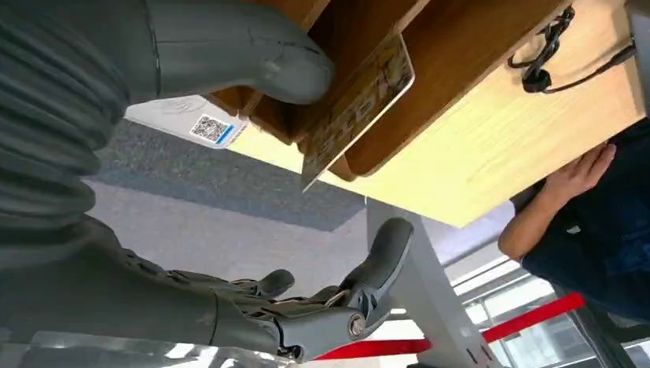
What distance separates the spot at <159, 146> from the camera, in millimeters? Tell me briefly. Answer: In this image, the depth of the spot at <159, 146> is roughly 1275 millimeters.
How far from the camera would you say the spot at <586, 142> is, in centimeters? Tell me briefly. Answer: The distance from the camera to the spot at <586, 142> is 47.4 centimeters.
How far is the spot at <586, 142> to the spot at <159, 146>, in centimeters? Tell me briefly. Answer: Between the spot at <586, 142> and the spot at <159, 146>, the distance is 127.7 centimeters.
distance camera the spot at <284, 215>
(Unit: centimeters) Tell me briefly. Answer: From the viewpoint of this photo, the spot at <284, 215> is 188.3 centimeters away.
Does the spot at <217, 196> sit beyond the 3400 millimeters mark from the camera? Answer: No.
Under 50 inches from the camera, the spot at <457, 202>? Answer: Yes.
